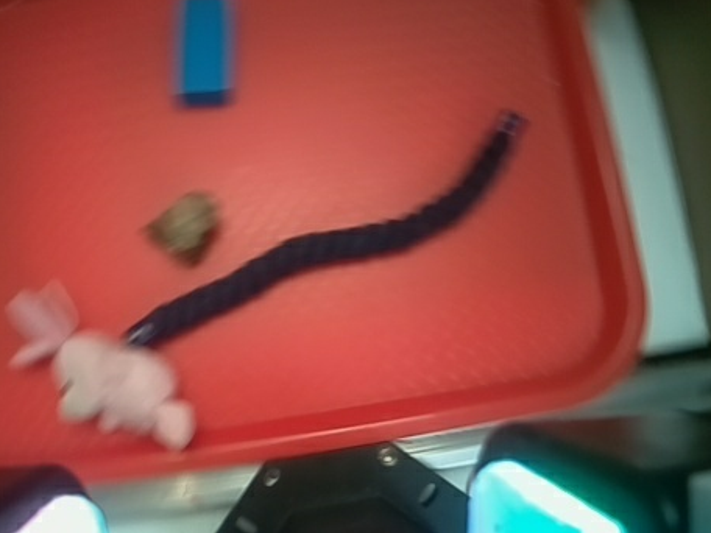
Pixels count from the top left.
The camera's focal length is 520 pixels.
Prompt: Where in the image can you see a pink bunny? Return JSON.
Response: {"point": [105, 376]}

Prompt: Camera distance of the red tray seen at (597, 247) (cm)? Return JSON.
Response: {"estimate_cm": 30.6}

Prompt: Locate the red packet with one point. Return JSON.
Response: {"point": null}

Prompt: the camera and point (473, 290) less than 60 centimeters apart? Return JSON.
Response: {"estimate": true}

